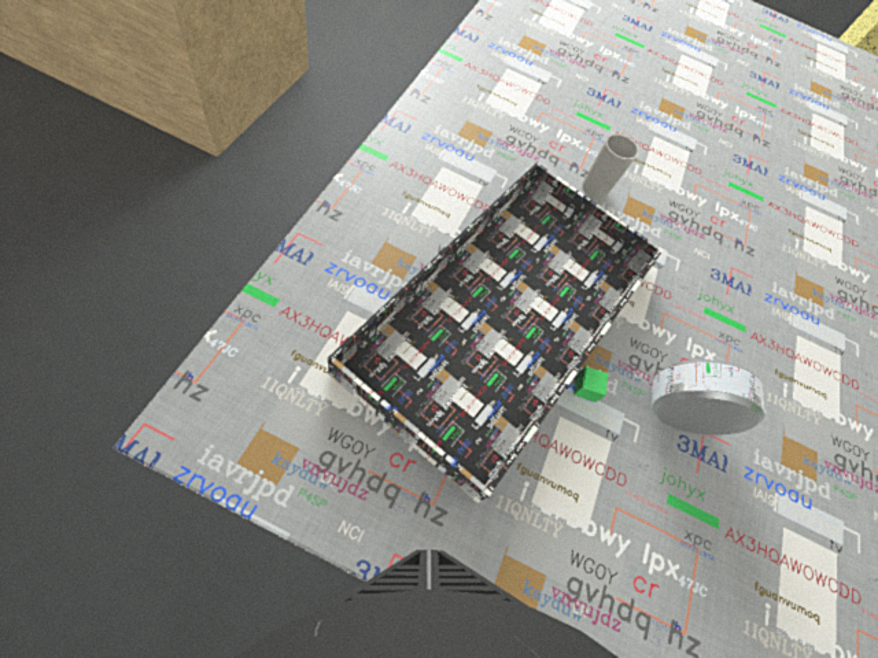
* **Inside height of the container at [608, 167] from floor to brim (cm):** 5.7
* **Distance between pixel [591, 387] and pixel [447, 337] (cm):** 13.7
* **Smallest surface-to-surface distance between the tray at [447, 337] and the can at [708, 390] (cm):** 5.7
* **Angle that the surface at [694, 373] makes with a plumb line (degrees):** 45
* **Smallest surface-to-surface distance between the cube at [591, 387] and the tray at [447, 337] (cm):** 0.5
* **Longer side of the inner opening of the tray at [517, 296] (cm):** 31.4
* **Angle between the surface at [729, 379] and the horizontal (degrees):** 11
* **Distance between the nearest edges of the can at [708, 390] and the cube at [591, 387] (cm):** 4.0
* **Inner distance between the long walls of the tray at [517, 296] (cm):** 15.8
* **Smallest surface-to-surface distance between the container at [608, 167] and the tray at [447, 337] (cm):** 4.3
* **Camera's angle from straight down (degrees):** 29
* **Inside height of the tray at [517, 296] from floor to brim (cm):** 3.2
